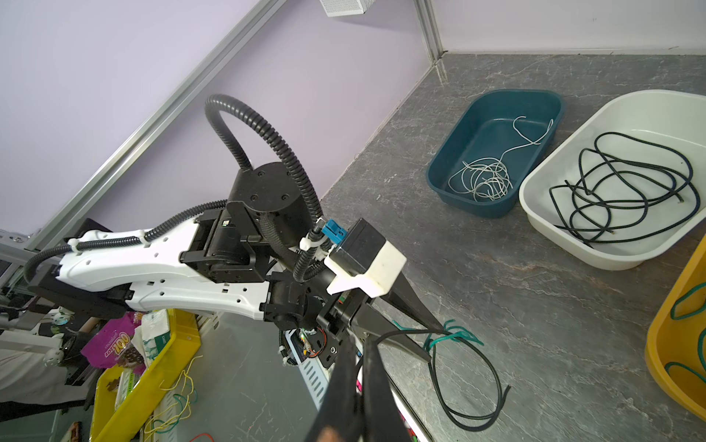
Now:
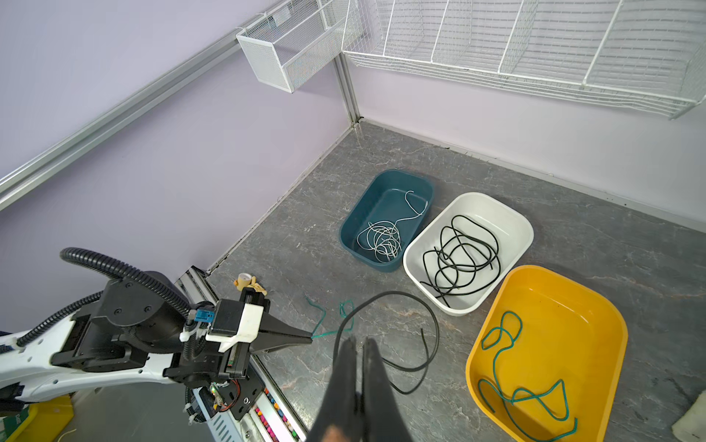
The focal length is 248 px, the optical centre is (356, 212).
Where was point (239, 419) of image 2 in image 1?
[327, 367]
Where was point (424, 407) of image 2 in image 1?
[563, 388]
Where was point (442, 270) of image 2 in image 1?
[582, 210]
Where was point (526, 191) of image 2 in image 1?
out of view
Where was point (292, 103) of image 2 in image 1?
[364, 43]
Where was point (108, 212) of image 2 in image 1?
[207, 169]
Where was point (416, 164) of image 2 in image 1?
[527, 84]
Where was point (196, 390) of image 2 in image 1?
[288, 333]
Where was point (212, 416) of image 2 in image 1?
[302, 360]
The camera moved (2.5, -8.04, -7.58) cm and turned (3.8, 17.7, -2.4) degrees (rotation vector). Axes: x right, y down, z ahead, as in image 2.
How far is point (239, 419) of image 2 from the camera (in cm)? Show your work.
Match in image 1: (327, 367)
Lens distortion: small, but non-square pixels can throw off triangulation
Depth by eye ~ 47.9 cm
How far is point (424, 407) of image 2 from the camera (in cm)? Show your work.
Match in image 1: (563, 388)
Lens distortion: small, but non-square pixels can throw off triangulation
Depth by eye ~ 42.2 cm
